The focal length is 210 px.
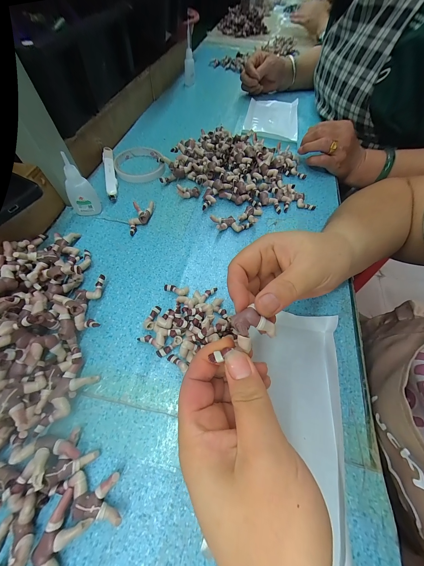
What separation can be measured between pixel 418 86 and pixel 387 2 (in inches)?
4.96

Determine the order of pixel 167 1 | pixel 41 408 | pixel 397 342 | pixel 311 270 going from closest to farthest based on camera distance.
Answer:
pixel 311 270 → pixel 41 408 → pixel 397 342 → pixel 167 1

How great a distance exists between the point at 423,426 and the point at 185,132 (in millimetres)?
583

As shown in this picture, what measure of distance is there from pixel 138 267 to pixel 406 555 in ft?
1.388

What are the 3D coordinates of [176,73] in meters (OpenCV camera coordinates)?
(-0.095, -0.560, 0.554)

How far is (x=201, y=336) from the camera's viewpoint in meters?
0.204

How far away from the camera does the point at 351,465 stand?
6.91 inches

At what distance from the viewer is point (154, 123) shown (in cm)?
45.3

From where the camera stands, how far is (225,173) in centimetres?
33.1

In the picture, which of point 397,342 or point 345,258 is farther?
point 397,342

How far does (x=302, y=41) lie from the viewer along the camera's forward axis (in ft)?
2.602

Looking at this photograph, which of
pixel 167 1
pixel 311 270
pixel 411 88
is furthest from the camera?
pixel 167 1

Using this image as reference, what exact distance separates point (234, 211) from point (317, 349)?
22.2 centimetres

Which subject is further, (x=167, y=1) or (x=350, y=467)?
(x=167, y=1)

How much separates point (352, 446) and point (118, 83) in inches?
23.68

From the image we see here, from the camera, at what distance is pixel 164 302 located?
240mm

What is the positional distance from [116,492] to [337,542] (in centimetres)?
16.9

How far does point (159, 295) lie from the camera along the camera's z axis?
0.245 m

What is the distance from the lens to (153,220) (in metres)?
0.303

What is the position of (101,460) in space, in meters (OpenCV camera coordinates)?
(-0.090, 0.145, 0.169)

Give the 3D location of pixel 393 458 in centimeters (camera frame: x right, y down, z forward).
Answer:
(16.7, 16.0, 19.0)

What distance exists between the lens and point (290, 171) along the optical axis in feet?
1.212

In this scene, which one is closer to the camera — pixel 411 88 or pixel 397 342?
pixel 397 342
